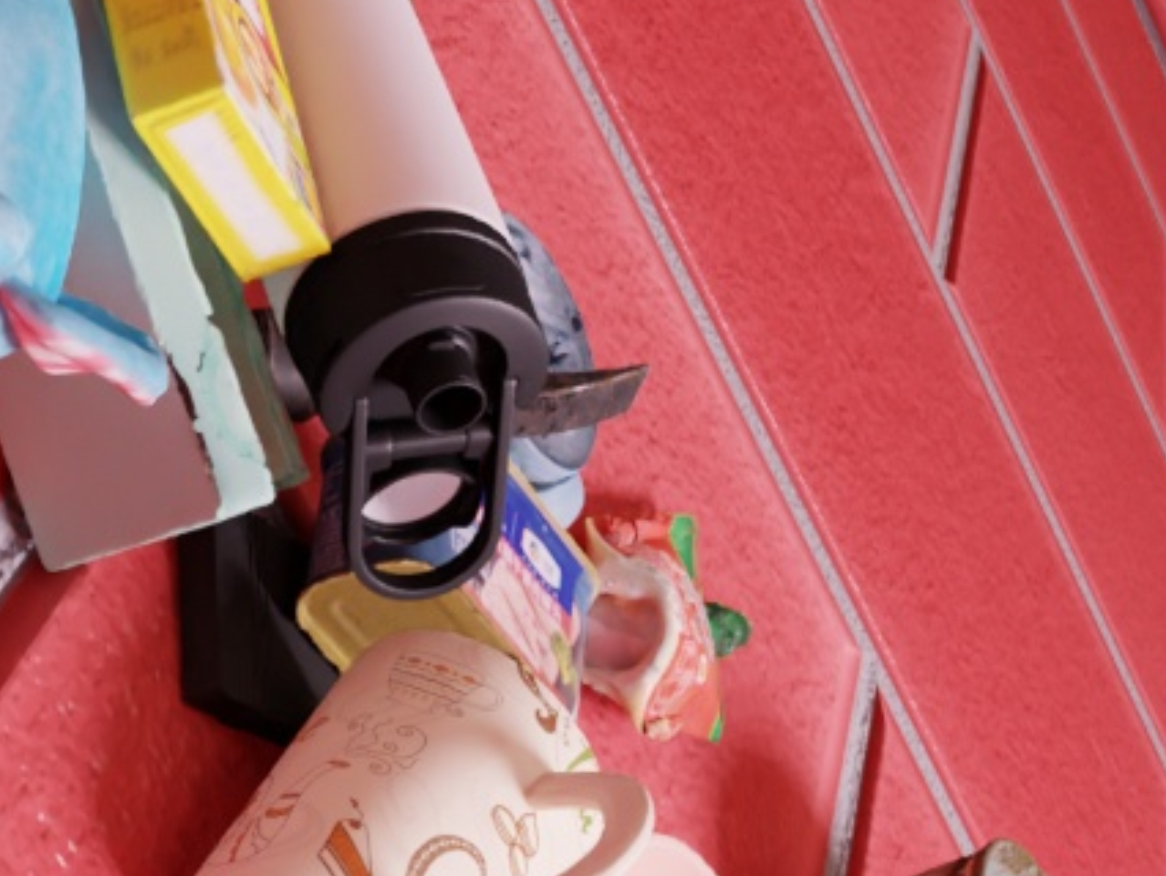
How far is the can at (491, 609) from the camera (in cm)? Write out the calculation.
Edges: (319, 546), (592, 598)
True span: about 7.9 cm
Apparent span = sqrt((592 - 319)^2 + (598 - 546)^2) = 278 px
Focal length: about 2510 px
Distance = focal length * true span / apparent span = 2510 * 7.9 / 278 = 71.3 cm
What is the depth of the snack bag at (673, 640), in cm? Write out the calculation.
Edges: (662, 516), (663, 741)
True span: about 8.3 cm
Apparent span = sqrt((663 - 662)^2 + (741 - 516)^2) = 225 px
Distance = focal length * true span / apparent span = 2510 * 8.3 / 225 = 92.6 cm
